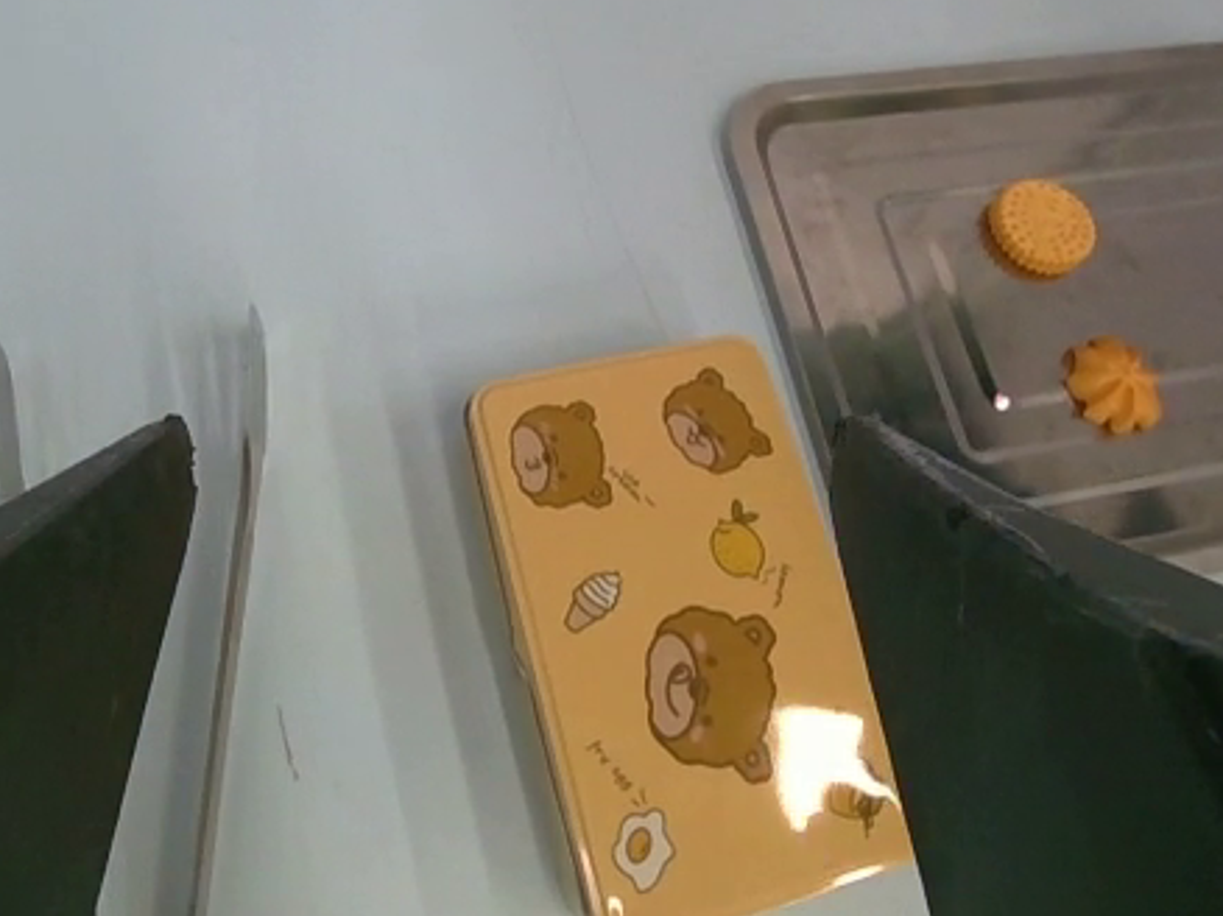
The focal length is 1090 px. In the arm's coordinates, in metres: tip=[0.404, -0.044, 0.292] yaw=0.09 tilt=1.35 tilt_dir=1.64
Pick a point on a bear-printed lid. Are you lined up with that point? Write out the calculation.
Bear-printed lid: at (688, 640)
Where the gripper would land if it went straight down: (436, 710)
Error right in the picture ~ 0.082 m
Error up in the picture ~ 0.018 m
Picture right, in the arm's axes = (cos(yaw), sin(yaw)) = (cos(0.09), sin(0.09)) = (0.996, 0.090)
Picture up, in the arm's axes = (-sin(yaw), cos(yaw)) = (-0.090, 0.996)
Move = error right * picture right + error up * picture up = 0.082 * (0.996, 0.090) + 0.018 * (-0.090, 0.996) = (0.080, 0.025) m
Target = tip + move = (0.404, -0.044) + (0.080, 0.025) = (0.484, -0.019) m
Distance to move = sqrt(0.080**2 + 0.025**2) = 0.084 m
Lined up (within 0.02 m)? 0.084 >= 0.02, so no
